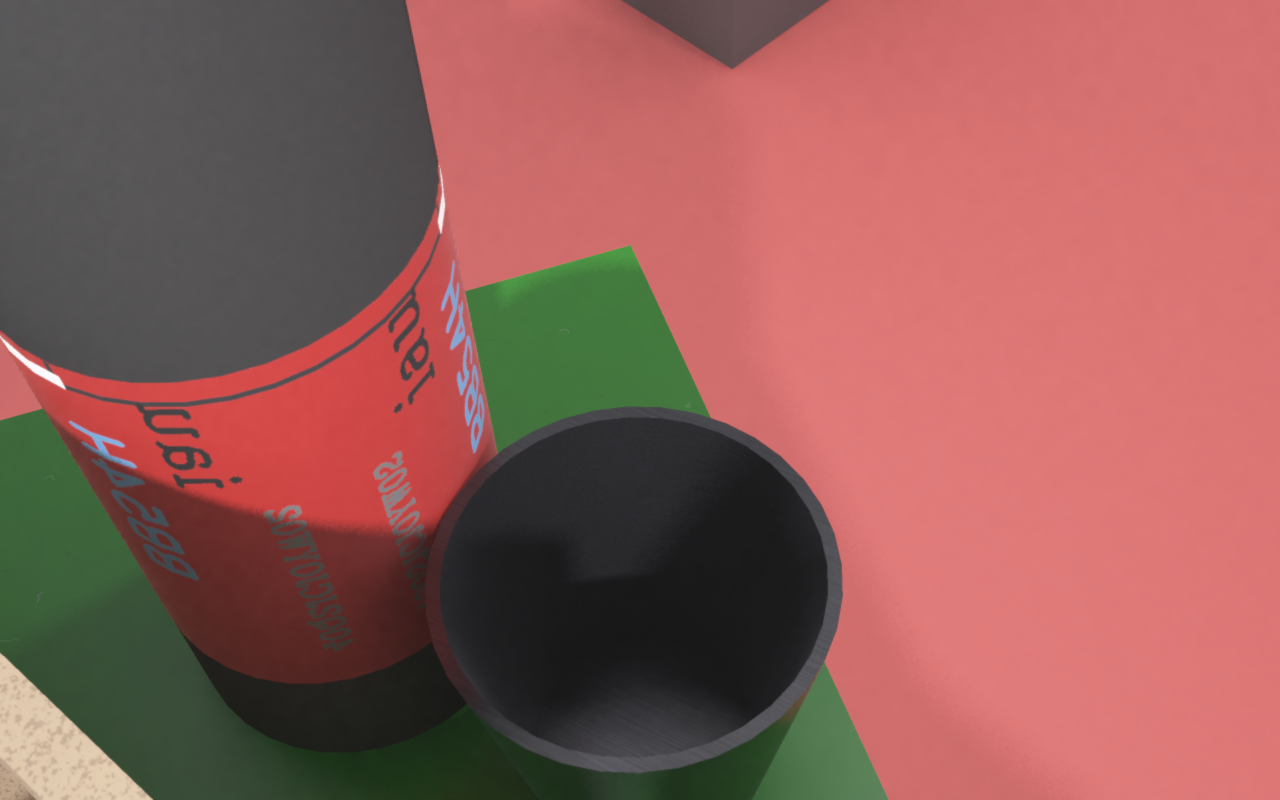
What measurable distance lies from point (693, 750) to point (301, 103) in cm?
14.1

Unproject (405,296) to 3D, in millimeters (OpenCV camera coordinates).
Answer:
(-43, -19, 265)

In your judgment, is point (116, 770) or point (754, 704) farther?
point (754, 704)

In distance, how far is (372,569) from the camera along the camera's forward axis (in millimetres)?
310

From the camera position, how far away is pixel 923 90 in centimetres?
172.7

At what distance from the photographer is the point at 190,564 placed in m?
0.30

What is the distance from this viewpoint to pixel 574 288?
46.3cm

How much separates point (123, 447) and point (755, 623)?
0.16 meters

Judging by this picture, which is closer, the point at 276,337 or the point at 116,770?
the point at 116,770

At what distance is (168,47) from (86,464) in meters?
0.12

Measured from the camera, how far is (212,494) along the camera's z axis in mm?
275

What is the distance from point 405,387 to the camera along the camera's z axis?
279mm

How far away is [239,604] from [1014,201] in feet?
4.66

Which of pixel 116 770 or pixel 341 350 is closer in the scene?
pixel 116 770

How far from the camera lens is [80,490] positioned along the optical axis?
0.42m

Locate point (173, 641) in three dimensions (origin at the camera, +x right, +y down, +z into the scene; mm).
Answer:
(-126, 65, 393)

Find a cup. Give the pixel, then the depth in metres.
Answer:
(635, 604), 0.373 metres

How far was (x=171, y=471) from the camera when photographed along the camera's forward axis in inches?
10.62
